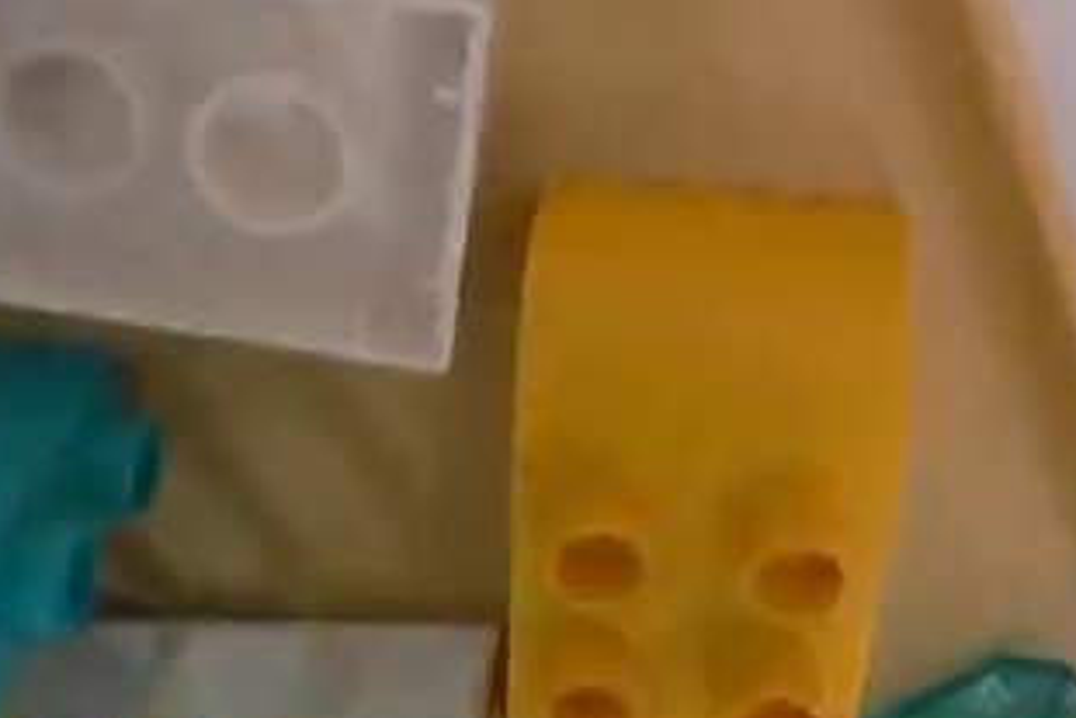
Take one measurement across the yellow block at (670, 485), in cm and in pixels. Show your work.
Real size ≈ 3.3 cm
Edges: (514, 475), (902, 500)
Size in the image = sqrt((902 - 514)^2 + (500 - 475)^2) = 389 px
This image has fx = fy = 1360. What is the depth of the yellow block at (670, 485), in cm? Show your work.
Distance from the camera = focal length * real size / size in the image = 1360 * 3.3 / 389 = 11.5 cm
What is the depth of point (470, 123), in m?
0.106
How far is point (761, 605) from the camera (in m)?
0.117
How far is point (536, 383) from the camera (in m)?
0.112
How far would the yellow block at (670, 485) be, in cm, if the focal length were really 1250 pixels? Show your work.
Distance from the camera = focal length * real size / size in the image = 1250 * 3.3 / 389 = 10.6 cm
